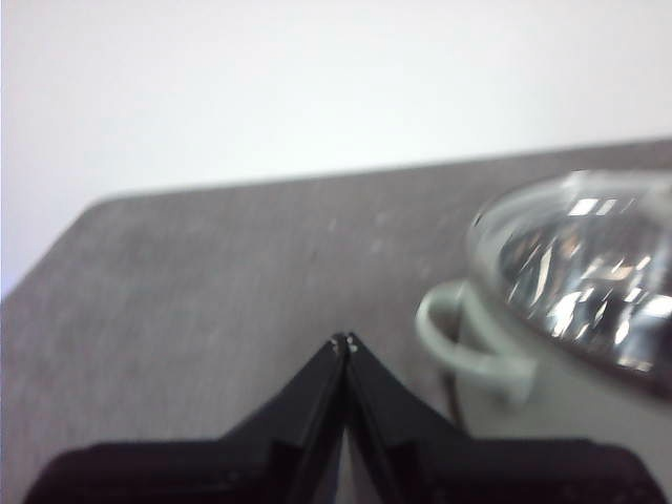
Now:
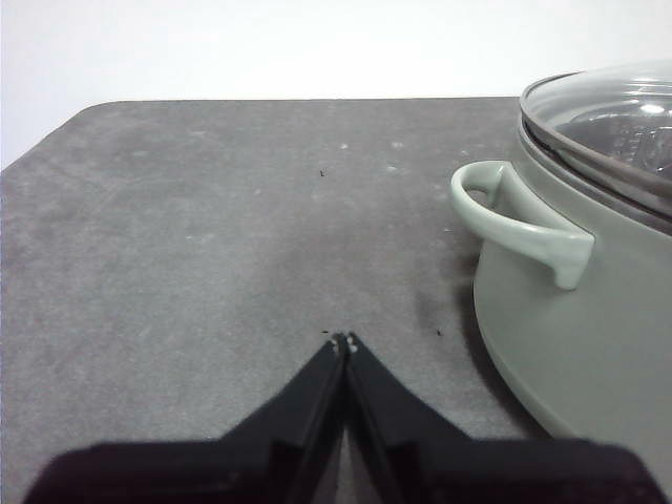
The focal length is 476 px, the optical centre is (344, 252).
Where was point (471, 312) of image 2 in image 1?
[456, 391]
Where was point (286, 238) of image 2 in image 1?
[285, 329]
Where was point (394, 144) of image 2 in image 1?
[377, 219]
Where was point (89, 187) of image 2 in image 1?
[102, 290]
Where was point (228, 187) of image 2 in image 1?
[229, 279]
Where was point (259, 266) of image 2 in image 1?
[263, 359]
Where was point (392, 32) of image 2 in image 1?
[367, 113]
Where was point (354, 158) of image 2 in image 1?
[342, 237]
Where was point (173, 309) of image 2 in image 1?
[189, 411]
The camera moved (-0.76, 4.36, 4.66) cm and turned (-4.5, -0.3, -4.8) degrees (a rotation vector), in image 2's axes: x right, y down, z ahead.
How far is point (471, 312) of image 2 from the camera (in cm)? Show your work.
Same point in image 1: (456, 391)
Lens distortion: small
Without the rotation = (456, 391) rotated by (4.5, 0.3, 4.8) degrees = (446, 360)
Shift in y = 360 - 312 = 48 px
Pixels from centre = 360 - 252 = 108 px
Depth = (focal length * move down - pixels from centre * move ahead) / shift = (476 * 4.36 - 108 * 4.66) / 48 = (2075.36 - 503.28) / 48 = 1572.08 / 48 = 32.8 cm
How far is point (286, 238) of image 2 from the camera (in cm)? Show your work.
Same point in image 1: (285, 329)
Lens distortion: small
Without the rotation = (285, 329) rotated by (4.5, 0.3, 4.8) degrees = (283, 286)
Shift in y = 286 - 238 = 48 px
Pixels from centre = 286 - 252 = 34 px
Depth = (focal length * move down - pixels from centre * move ahead) / shift = (476 * 4.36 - 34 * 4.66) / 48 = (2075.36 - 158.44) / 48 = 1916.92 / 48 = 39.9 cm
